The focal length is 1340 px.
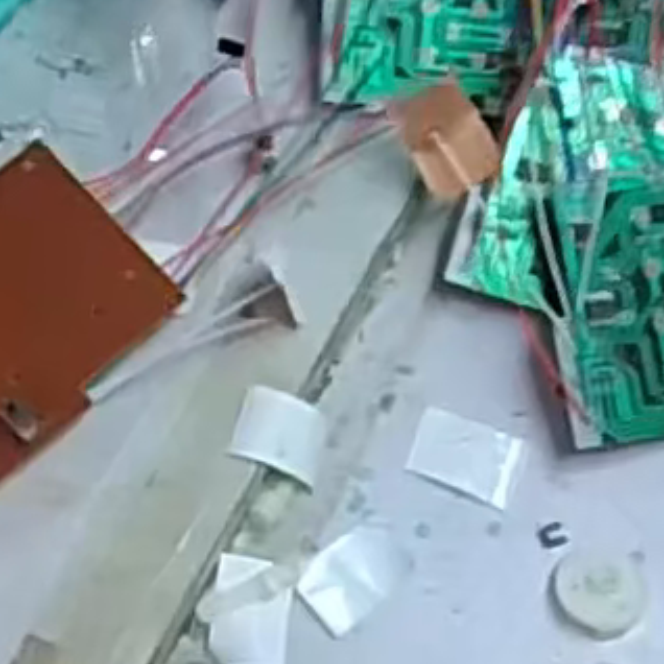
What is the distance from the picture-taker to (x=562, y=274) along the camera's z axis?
36.6 cm

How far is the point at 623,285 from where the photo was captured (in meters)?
0.368

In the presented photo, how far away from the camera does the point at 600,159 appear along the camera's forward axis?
0.378 metres

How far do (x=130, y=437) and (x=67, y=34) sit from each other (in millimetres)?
135

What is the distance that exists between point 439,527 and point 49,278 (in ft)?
0.409

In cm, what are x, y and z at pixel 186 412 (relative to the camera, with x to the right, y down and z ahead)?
(-3.9, 2.1, 35.6)

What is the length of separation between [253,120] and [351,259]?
4.8 centimetres

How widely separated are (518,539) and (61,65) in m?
0.195

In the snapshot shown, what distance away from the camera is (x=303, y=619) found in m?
0.343

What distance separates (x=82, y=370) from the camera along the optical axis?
13.92 inches

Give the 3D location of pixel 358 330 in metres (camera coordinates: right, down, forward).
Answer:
(0.007, 0.000, 0.380)

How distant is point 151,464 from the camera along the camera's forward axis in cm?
34.8

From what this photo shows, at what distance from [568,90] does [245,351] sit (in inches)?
4.49

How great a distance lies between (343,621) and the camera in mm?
343

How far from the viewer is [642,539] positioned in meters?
0.357

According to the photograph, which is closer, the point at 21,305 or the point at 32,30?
the point at 21,305

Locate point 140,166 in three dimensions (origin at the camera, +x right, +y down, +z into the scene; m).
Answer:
(-0.054, -0.047, 0.382)

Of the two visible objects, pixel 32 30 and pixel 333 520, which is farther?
pixel 32 30

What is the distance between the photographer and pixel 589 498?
0.362 meters

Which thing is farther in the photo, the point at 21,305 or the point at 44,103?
the point at 44,103

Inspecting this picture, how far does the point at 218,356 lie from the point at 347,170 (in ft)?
0.225
